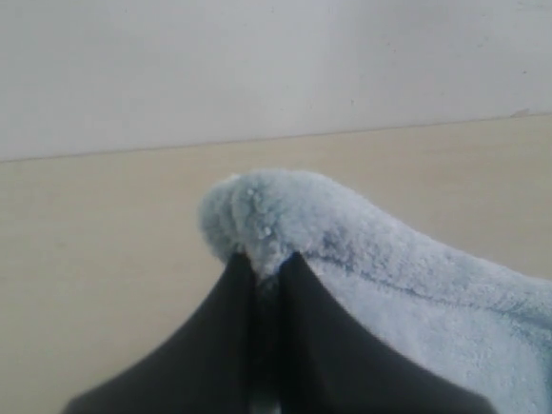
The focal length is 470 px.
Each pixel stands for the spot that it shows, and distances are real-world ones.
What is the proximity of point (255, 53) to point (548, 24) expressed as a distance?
0.327m

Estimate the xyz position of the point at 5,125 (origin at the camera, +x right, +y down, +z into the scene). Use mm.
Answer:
(-348, -105, 596)

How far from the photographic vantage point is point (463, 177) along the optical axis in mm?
551

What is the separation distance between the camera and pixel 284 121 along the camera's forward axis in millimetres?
611

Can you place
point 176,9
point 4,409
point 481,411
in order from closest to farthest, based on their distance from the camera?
point 481,411
point 4,409
point 176,9

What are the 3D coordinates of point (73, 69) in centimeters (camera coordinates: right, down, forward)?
(-23.7, -16.2, 54.1)

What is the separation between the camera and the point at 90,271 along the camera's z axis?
0.500 meters

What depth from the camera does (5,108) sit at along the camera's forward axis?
57.8 centimetres

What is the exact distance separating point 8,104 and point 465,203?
55.5cm

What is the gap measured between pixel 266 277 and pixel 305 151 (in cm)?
51.4

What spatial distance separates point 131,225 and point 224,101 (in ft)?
0.621

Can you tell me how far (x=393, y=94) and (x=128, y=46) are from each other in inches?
12.74

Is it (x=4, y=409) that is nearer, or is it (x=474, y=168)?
(x=4, y=409)

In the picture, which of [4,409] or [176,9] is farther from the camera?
[176,9]

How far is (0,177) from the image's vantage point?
0.633 m

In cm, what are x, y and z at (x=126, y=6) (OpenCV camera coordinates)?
(-15.9, -21.3, 48.8)

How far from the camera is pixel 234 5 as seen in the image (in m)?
0.493

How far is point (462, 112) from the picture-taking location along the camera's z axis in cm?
60.9

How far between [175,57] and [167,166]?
0.149m

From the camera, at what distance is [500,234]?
48.5cm

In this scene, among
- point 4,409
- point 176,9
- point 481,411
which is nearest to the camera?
point 481,411

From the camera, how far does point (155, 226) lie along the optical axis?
21.29 inches

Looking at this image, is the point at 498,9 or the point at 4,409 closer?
the point at 4,409
